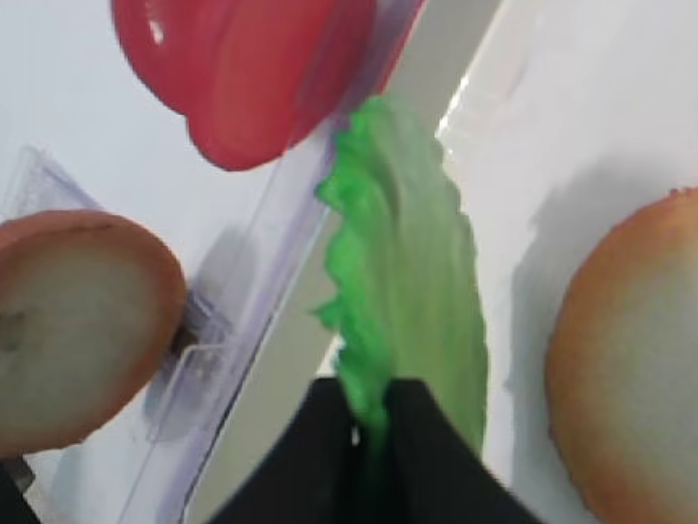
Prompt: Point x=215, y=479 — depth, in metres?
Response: I'd estimate 0.27 m.

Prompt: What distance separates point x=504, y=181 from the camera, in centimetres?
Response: The depth is 23 cm.

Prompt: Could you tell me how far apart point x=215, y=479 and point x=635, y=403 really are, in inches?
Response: Around 6 in, point to point.

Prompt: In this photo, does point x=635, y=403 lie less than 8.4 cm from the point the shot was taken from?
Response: No

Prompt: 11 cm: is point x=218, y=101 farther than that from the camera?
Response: Yes

